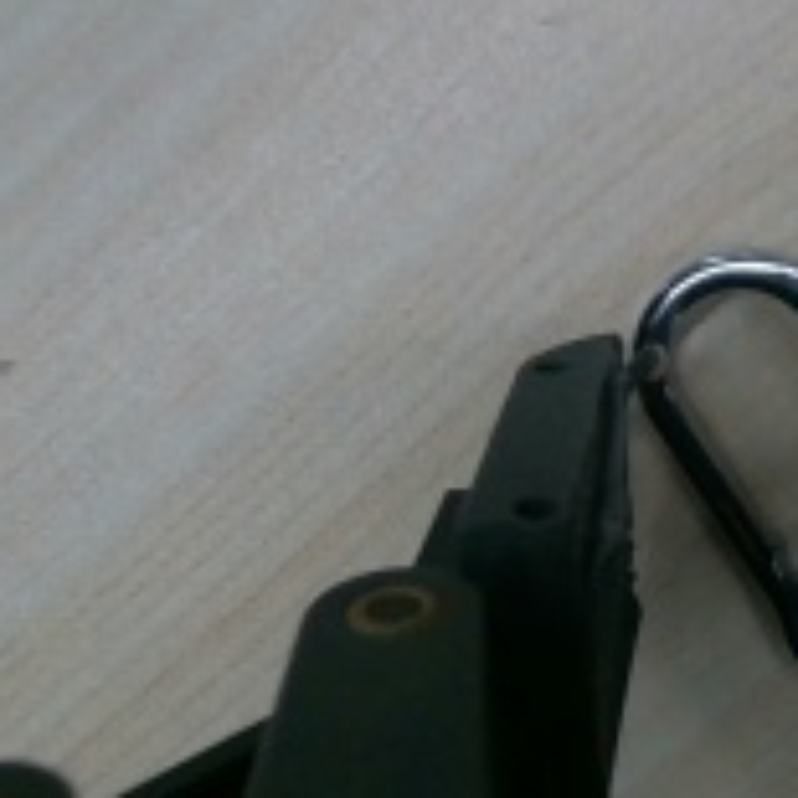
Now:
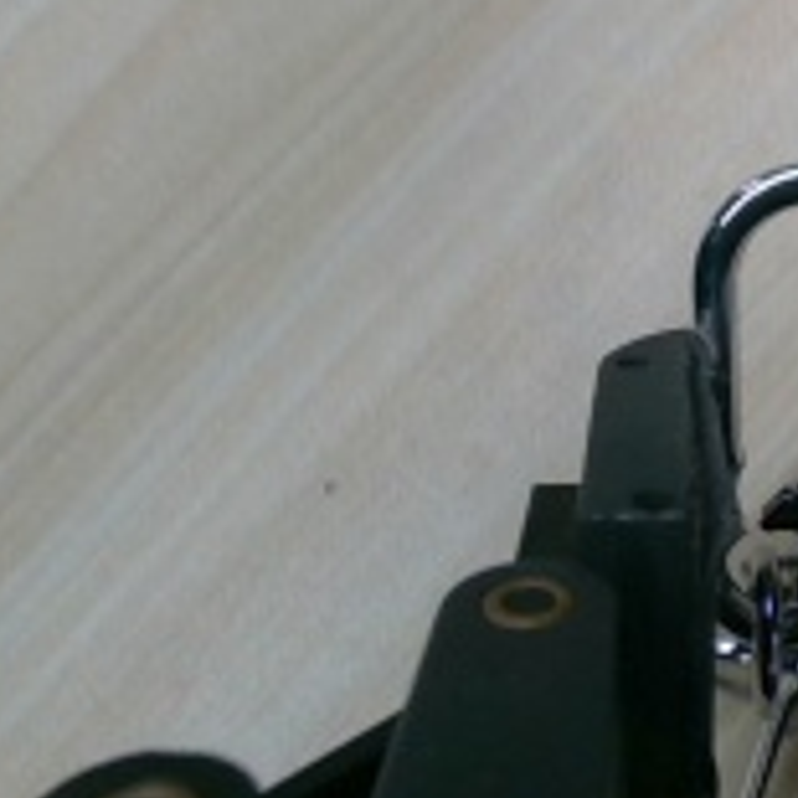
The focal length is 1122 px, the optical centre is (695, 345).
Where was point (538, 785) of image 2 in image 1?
on the gripper
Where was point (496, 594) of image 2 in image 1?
on the gripper
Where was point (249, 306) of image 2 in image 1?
out of view
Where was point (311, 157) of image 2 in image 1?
out of view
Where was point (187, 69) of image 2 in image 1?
out of view
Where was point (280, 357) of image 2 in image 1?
out of view
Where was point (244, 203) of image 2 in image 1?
out of view
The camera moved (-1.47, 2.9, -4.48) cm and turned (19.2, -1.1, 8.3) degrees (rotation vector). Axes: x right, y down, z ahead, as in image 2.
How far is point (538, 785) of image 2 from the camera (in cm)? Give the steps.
Same point in image 1: it moves with the camera, so can't triangulate
Depth ≈ 5.5 cm
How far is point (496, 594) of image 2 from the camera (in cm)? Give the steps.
Same point in image 1: it moves with the camera, so can't triangulate
Depth ≈ 7.1 cm
